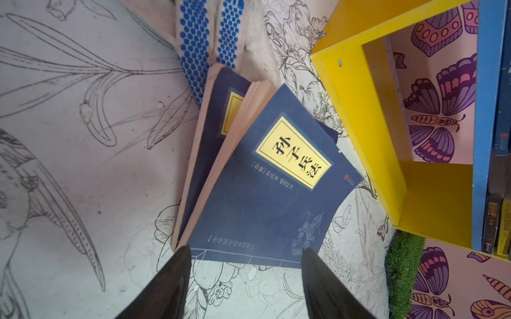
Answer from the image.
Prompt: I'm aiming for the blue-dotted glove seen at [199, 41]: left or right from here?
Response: left

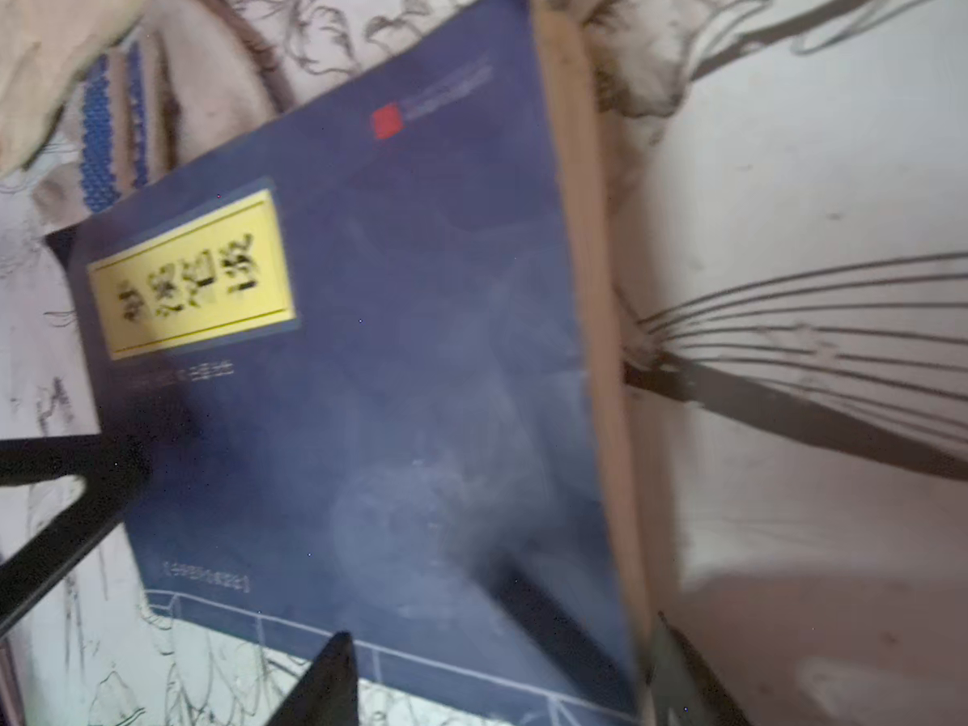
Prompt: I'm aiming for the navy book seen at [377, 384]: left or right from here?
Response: left

